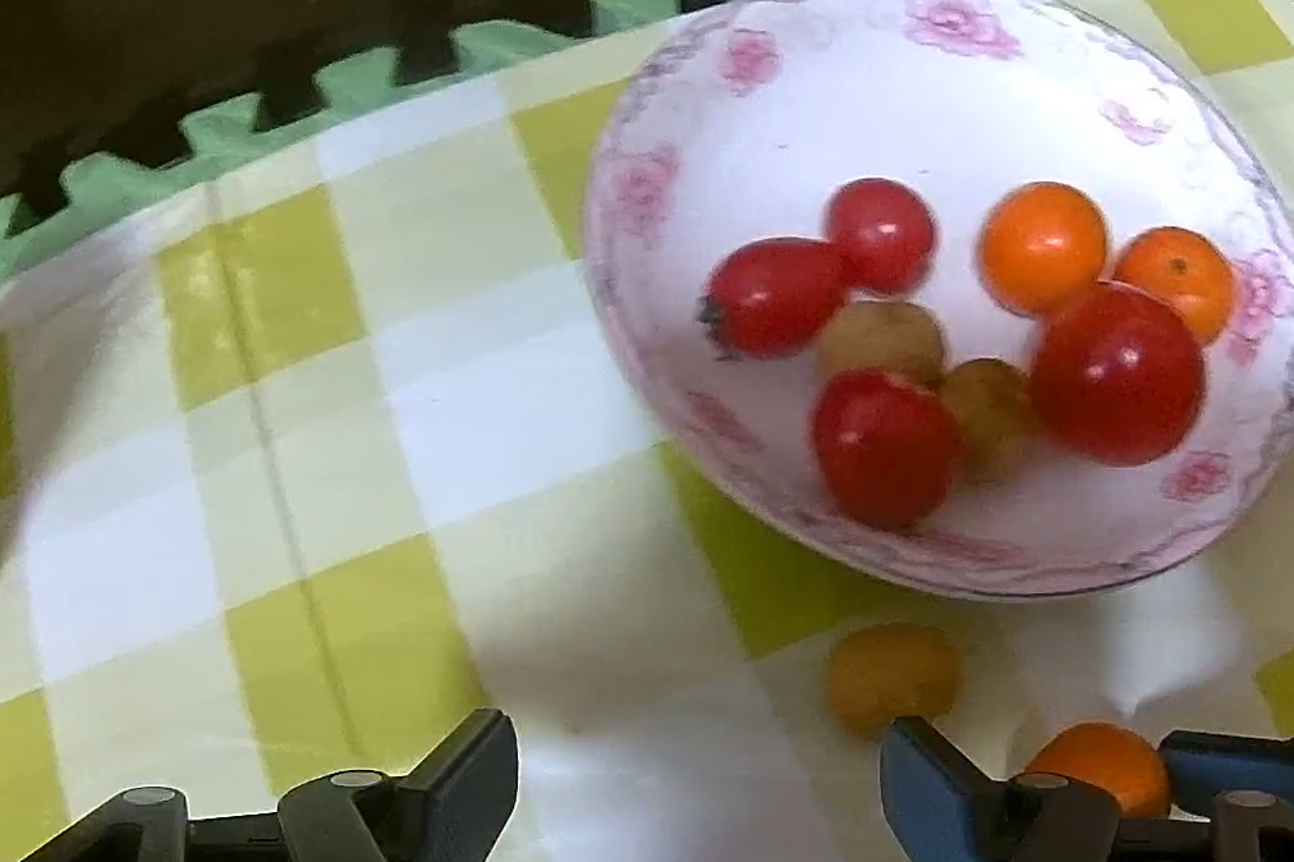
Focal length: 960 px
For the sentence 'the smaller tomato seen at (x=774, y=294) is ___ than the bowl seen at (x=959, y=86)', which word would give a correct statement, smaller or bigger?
smaller

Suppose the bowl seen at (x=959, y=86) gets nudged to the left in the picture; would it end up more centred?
yes

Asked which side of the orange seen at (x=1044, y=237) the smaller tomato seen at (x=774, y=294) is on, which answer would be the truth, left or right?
left

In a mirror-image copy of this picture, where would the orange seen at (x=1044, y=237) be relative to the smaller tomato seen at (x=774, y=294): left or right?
left

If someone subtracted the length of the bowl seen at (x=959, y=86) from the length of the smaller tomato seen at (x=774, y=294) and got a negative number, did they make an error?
no

